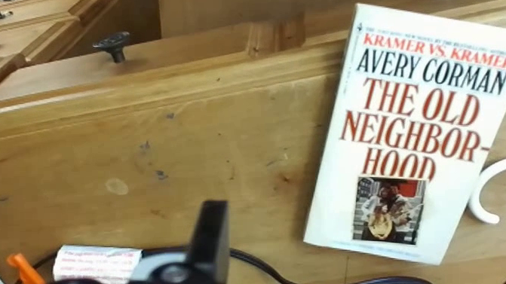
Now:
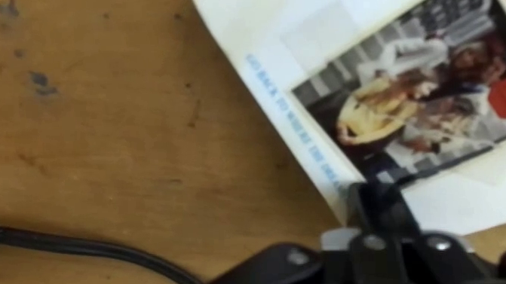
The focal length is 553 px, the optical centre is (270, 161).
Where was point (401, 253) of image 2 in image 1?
on the gripper
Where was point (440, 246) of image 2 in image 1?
on the gripper
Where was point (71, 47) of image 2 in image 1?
[174, 156]
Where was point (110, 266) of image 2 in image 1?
hidden
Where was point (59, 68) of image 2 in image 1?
[169, 166]
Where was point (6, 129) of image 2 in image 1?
[144, 200]
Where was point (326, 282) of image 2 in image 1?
on the gripper
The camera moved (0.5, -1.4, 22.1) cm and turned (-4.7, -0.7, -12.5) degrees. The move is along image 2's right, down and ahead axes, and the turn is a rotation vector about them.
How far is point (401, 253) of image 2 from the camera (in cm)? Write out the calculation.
Same point in image 1: it moves with the camera, so can't triangulate
Estimated depth ≈ 12.4 cm
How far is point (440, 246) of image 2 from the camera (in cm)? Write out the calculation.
Same point in image 1: it moves with the camera, so can't triangulate
Estimated depth ≈ 12.5 cm
